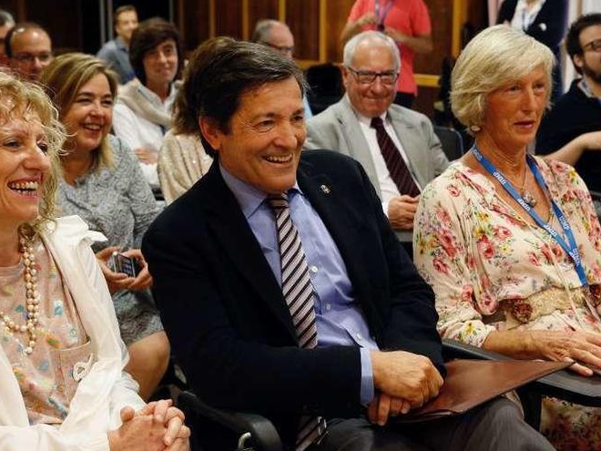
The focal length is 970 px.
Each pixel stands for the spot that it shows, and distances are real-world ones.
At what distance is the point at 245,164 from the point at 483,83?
0.82m

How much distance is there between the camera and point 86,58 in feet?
10.7

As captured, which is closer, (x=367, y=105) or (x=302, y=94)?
(x=302, y=94)

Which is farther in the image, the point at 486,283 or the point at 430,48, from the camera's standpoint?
the point at 430,48

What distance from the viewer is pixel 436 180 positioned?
8.31 ft

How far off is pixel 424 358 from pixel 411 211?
1.51 metres

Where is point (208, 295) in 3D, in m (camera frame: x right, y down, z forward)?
(-0.19, 0.14, 1.97)

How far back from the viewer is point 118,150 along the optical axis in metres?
3.26

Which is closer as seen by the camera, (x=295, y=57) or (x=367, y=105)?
(x=367, y=105)

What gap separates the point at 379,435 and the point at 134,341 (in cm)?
119

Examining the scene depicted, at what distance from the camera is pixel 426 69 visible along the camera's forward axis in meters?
7.82

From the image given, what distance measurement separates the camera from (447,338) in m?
2.35

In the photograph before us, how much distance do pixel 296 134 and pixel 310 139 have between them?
181cm

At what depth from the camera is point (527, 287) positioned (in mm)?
2442

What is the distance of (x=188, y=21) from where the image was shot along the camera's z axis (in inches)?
436

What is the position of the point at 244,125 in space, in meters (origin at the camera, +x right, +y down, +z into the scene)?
(-0.12, -0.21, 2.04)

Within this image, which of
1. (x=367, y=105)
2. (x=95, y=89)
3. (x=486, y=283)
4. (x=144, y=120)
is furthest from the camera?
(x=144, y=120)

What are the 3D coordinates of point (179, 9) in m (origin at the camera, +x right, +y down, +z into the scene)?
(-1.39, -2.49, 11.16)

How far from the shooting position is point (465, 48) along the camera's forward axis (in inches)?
104

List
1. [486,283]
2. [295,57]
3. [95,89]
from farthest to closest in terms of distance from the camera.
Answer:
[295,57] → [95,89] → [486,283]

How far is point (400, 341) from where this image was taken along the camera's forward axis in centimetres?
210

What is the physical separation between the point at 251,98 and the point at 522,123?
87 cm

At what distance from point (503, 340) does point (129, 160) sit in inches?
58.9
